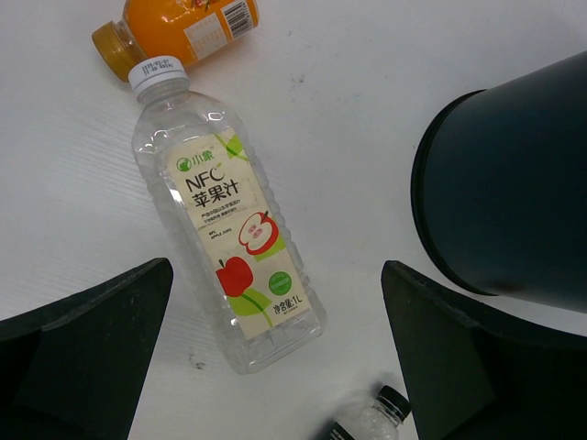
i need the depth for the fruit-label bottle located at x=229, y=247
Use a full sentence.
Looking through the camera, the fruit-label bottle located at x=229, y=247 is about 9.2 inches away.
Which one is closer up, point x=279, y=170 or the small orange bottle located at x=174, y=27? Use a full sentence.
Point x=279, y=170 and the small orange bottle located at x=174, y=27 differ in depth, and the closer of them is the small orange bottle located at x=174, y=27.
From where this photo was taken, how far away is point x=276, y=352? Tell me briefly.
The depth of point x=276, y=352 is 9.8 inches.
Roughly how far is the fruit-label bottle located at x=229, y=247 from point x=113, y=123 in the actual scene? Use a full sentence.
In the real scene, the fruit-label bottle located at x=229, y=247 and point x=113, y=123 are separated by 5.9 inches, point to point.
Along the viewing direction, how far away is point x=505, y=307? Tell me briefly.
Along the camera's viewing axis, point x=505, y=307 is 16.2 inches out.
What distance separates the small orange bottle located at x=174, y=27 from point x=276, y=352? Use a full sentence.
A straight line from the small orange bottle located at x=174, y=27 to point x=276, y=352 would be 9.2 inches long.
